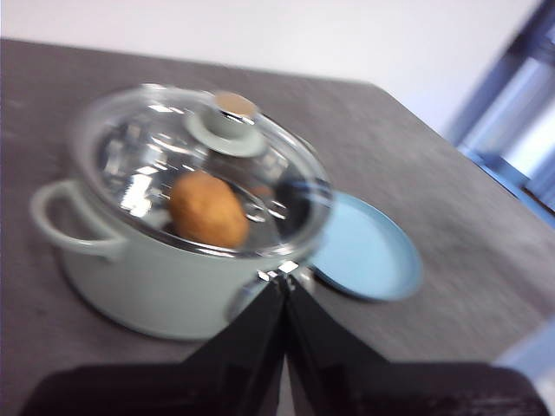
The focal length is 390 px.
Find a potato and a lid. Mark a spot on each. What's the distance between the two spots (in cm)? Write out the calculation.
Potato: pixel (206, 212), depth ≈ 36.5 cm
Lid: pixel (220, 140), depth ≈ 32.9 cm
Difference in the image plane ≈ 6.3 cm
Depth difference = 36.5 − 32.9 = 3.6 cm
Straight-line distance = √(difference in the image plane² + depth difference²) = √(6.3² + 3.6²) = 7.3 cm
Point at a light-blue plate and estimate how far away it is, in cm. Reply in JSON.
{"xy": [365, 257], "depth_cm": 55.4}
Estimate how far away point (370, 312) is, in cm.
48.4
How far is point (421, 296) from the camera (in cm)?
54.3
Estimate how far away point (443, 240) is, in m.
0.677
